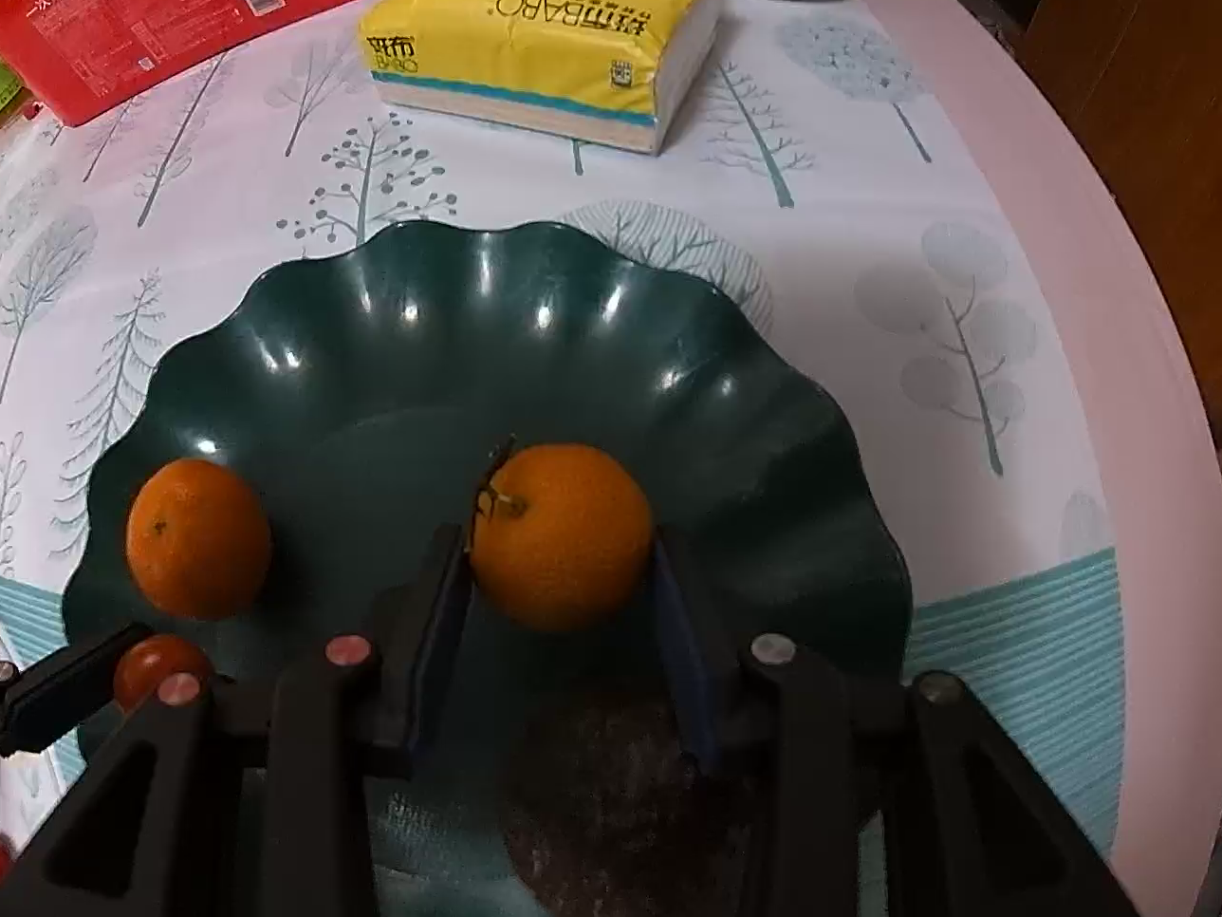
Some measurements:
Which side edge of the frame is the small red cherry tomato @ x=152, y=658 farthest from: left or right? Right.
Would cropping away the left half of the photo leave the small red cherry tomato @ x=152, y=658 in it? No.
